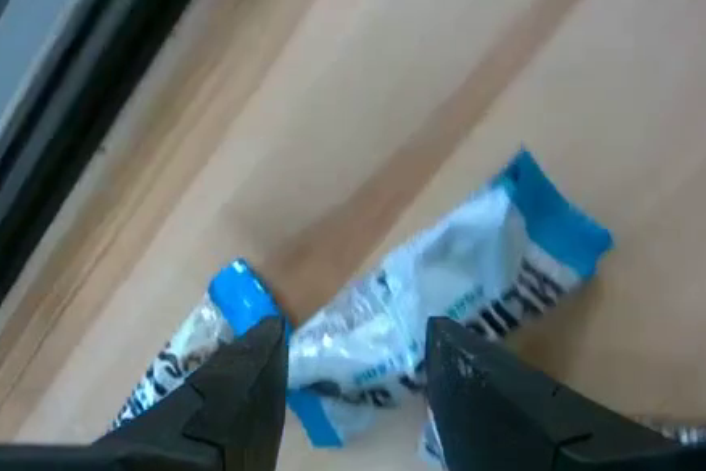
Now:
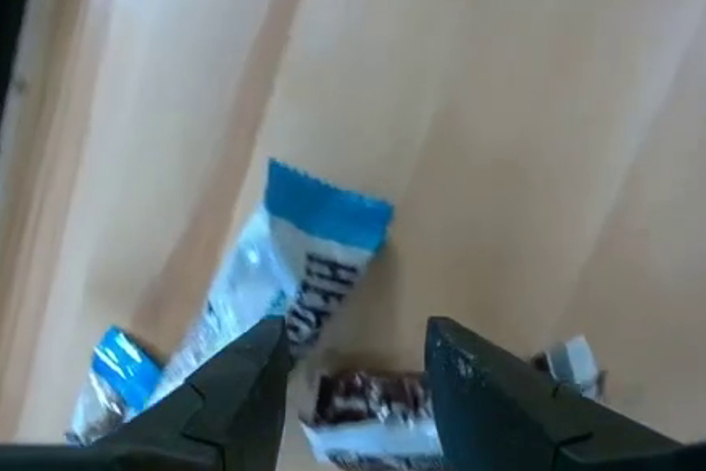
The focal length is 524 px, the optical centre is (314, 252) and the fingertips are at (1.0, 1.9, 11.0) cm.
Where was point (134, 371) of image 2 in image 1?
[256, 314]
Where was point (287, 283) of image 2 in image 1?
[493, 282]
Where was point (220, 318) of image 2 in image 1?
[392, 292]
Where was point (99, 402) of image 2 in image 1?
[208, 331]
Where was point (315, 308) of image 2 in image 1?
[510, 317]
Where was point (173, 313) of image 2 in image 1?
[313, 268]
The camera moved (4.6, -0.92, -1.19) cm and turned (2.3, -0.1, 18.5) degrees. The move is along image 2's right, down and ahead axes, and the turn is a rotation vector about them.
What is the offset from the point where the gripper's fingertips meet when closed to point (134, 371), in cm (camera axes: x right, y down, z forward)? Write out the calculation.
Match in image 1: (256, 314)
Lens distortion: small
With the camera's turn undone = (256, 314) rotated by (-2.3, 0.1, -18.5) degrees = (283, 350)
Disparity in x = 283 - 134 = 149 px
Pixels from centre = 283 - 314 = -31 px
Depth = (focal length * move right - pixels from centre * move ahead) / disparity = (524 * 4.6 - (-31) * (-1.19)) / 149 = (2410.4 - 36.89) / 149 = 2373.51 / 149 = 15.9 cm
Right of the camera = (x - centre x) * depth / focal length = (134 - 314) * 15.9 / 524 = -5.5 cm
Down from the camera = (y - centre y) * depth / focal length = (371 - 252) * 15.9 / 524 = 3.6 cm
From the fingertips = (right, down, depth) - fingertips = (-5.5, 3.6, 15.9) - (1.0, 1.9, 11.0) = (-6.5, 1.7, 4.9) cm
Would closing now pinch that exact spot? no
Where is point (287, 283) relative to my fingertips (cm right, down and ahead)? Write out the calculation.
Match in image 1: (493, 282)
Lens distortion: small
With the camera's turn undone = (493, 282) rotated by (-2.3, 0.1, -18.5) degrees = (498, 244)
Disparity in x = 498 - 287 = 211 px
Pixels from centre = 498 - 314 = 184 px
Depth = (focal length * move right - pixels from centre * move ahead) / disparity = (524 * 4.6 - 184 * (-1.19)) / 211 = (2410.4 - (-218.96)) / 211 = 2629.36 / 211 = 12.5 cm
Right of the camera = (x - centre x) * depth / focal length = (287 - 314) * 12.5 / 524 = -0.6 cm
Down from the camera = (y - centre y) * depth / focal length = (283 - 252) * 12.5 / 524 = 0.7 cm
From the fingertips = (right, down, depth) - fingertips = (-0.6, 0.7, 12.5) - (1.0, 1.9, 11.0) = (-1.6, -1.2, 1.5) cm
Would closing now pinch that exact spot? no
